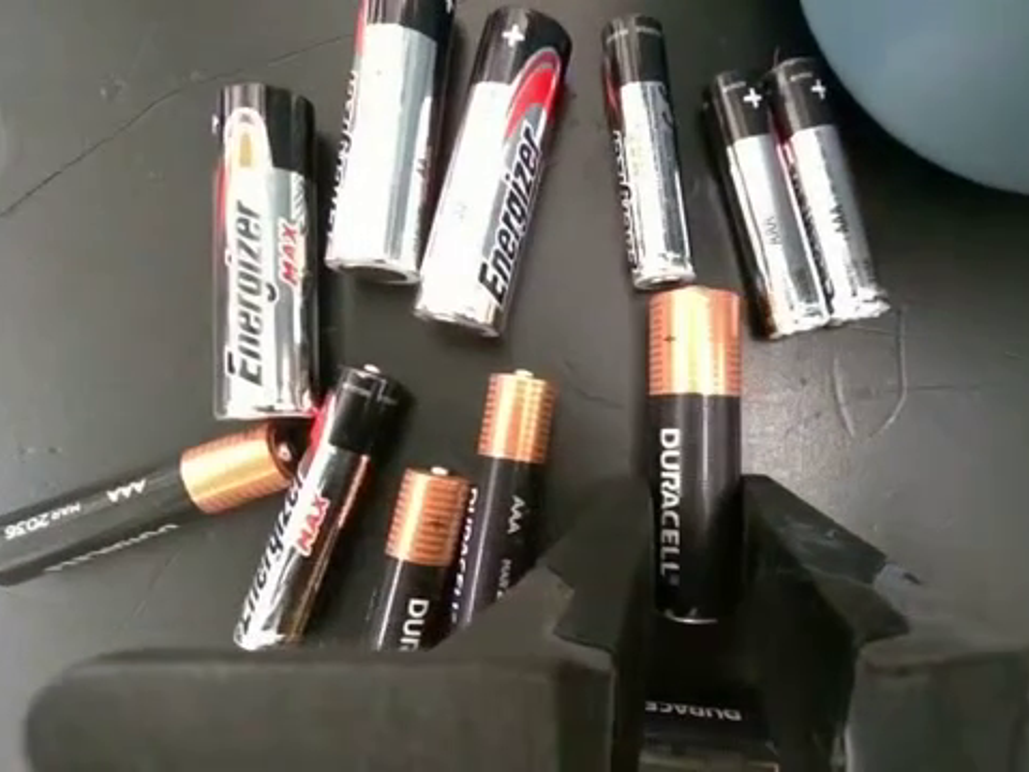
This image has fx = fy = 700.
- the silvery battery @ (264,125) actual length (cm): 5.0
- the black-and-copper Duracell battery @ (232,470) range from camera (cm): 9.9
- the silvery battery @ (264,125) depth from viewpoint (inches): 4.1
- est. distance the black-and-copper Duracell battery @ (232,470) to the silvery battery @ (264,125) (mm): 52
